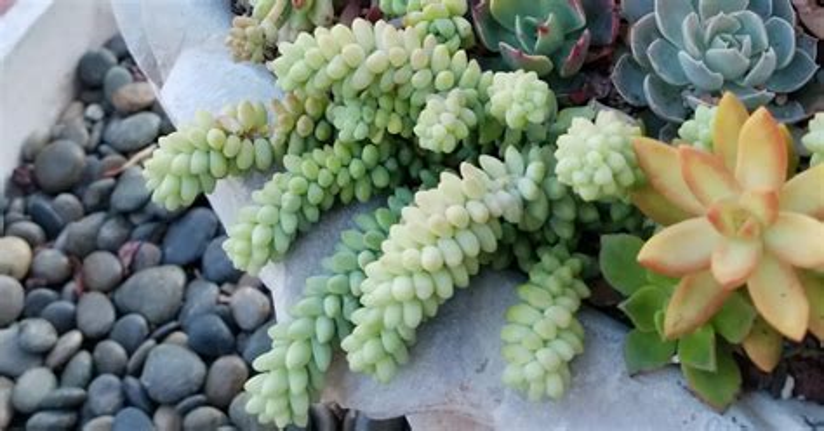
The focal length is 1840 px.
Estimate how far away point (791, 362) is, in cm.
73.2
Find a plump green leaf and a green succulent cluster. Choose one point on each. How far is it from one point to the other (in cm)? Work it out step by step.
Plump green leaf: at (715, 381), depth ≈ 71.1 cm
Green succulent cluster: at (544, 327), depth ≈ 71.1 cm
Gap in the image plane ≈ 6.9 cm
Depth gap = 71.1 − 71.1 = 0.0 cm
Straight-line distance = √(gap in the image plane² + depth gap²) = √(6.9² + 0.0²) = 6.9 cm
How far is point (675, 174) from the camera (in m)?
0.699
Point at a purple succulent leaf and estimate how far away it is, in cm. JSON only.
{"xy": [525, 59], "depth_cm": 75.8}
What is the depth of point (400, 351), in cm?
72.4
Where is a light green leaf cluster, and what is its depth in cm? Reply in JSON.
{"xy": [440, 252], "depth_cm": 69.9}
